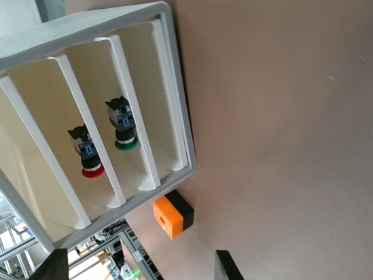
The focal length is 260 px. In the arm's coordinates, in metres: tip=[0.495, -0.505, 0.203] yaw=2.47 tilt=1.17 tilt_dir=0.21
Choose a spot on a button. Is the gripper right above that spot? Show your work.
Button: pixel (86, 153)
Spot straight below the gripper: (334, 132)
Gap right in the picture ≈ -0.223 m
Gap up in the picture ≈ -0.118 m
Picture right, in the arm's axes = (cos(yaw), sin(yaw)) = (cos(2.47), sin(2.47)) = (-0.783, 0.622)
Picture up, in the arm's axes = (-sin(yaw), cos(yaw)) = (-0.622, -0.783)
Move = gap right × picture right + gap up × picture up = -0.223 × (-0.783, 0.622) + (-0.118) × (-0.622, -0.783) = (0.248, -0.046) m
New position = tip + move = (0.495, -0.505) + (0.248, -0.046) = (0.743, -0.551) m
Distance to move = √(0.248² + (-0.046)²) = 0.252 m
Lined up (within 0.02 m)? 0.252 ≥ 0.02, so no
